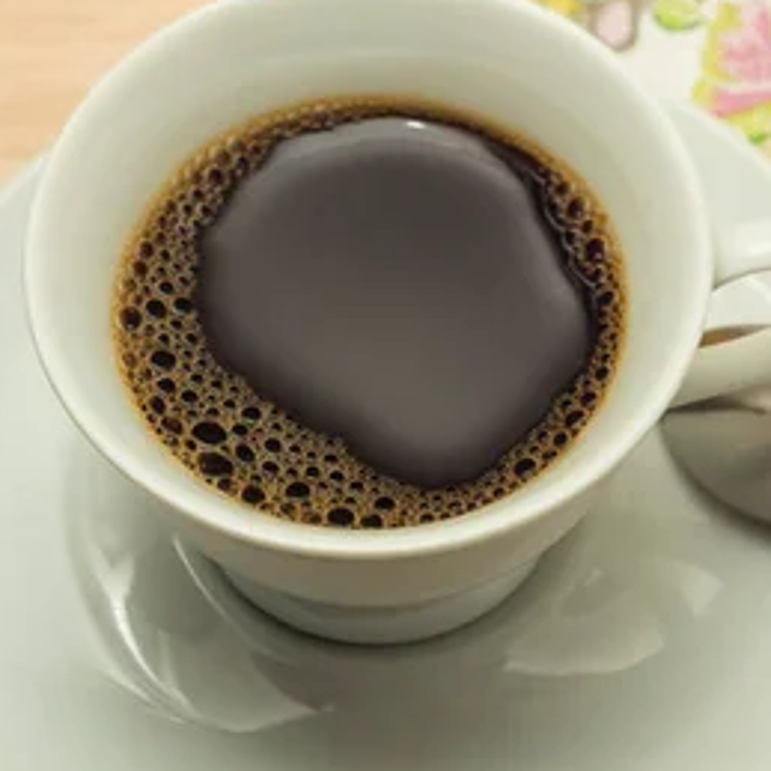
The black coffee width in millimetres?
66 mm

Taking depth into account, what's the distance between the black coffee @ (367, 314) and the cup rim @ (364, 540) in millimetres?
55 mm

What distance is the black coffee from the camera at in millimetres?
428 mm

